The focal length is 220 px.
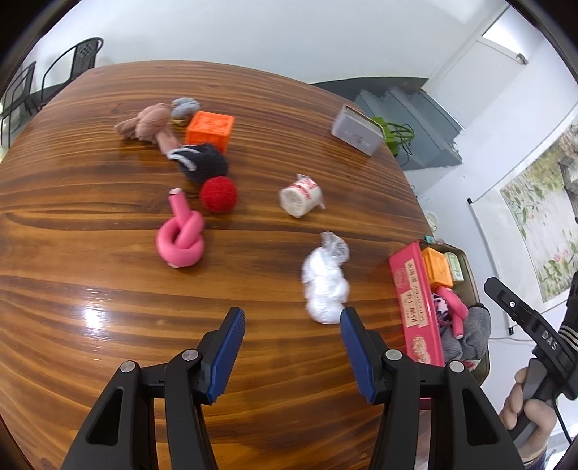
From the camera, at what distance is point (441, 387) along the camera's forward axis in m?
0.059

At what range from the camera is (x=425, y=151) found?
1118 millimetres

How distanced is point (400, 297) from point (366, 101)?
5.742 feet

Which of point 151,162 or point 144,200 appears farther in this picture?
point 151,162

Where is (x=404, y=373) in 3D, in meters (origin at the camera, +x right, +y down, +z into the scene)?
(0.040, 0.043, 0.065)

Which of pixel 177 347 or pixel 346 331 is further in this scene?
pixel 177 347

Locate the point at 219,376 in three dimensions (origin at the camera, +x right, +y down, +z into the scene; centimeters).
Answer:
(-2.5, 4.2, 6.6)

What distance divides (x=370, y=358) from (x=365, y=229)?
0.272 meters

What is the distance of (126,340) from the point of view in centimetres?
14.7

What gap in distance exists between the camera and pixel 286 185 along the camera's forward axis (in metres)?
0.303

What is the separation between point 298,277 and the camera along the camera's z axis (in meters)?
0.245

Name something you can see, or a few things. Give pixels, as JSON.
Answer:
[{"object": "glossy wooden desk", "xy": [90, 289]}, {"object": "landscape scroll", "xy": [542, 217]}]

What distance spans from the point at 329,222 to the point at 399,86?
6.567ft

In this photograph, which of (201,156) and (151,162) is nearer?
(201,156)

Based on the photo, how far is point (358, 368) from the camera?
82mm

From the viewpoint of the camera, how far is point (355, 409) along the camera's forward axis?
7.71 inches

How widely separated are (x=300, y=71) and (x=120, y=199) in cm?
182.2

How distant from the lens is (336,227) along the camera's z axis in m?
0.302
